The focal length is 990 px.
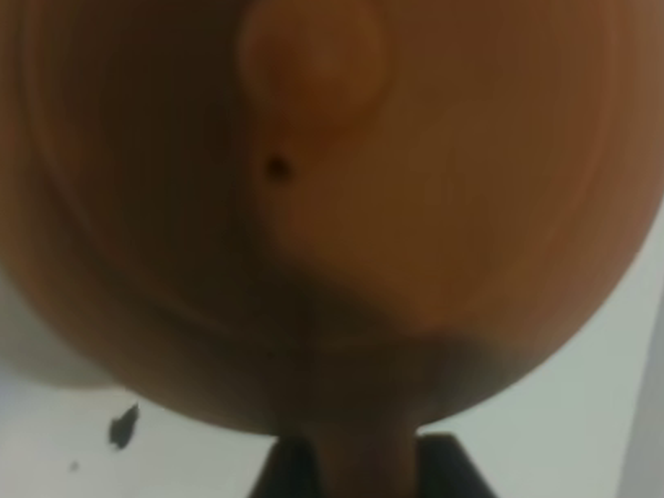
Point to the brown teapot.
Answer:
(310,127)

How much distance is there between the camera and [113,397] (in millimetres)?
237

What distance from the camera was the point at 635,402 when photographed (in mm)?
457

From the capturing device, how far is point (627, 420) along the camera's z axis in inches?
18.08

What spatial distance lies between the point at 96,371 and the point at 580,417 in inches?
9.98

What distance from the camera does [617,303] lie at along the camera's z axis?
0.403 m

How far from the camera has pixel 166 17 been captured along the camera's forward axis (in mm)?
152

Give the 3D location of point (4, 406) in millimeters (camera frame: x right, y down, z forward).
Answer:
(-71, 34, 217)

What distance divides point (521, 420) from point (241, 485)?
5.64 inches

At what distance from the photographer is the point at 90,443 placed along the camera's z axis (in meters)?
0.238

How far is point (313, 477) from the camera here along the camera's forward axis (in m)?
0.104

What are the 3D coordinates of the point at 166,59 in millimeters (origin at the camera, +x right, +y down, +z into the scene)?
(-25, -29, 152)

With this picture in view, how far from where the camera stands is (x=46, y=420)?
0.742 ft

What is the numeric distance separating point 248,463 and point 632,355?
21.9 cm

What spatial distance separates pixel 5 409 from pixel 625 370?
296mm
